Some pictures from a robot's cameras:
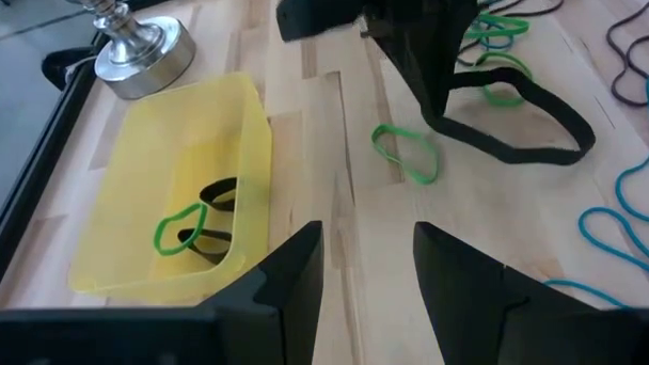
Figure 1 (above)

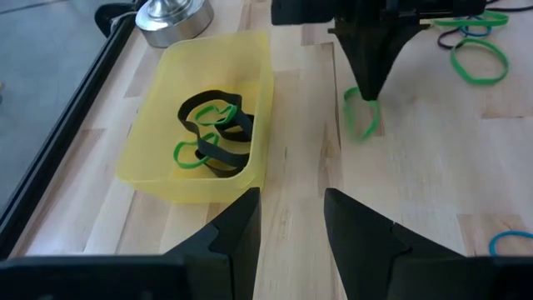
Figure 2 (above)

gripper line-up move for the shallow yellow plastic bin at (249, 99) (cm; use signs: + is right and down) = (-3.5, -0.3)
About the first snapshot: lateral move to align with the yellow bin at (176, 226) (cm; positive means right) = -16.1
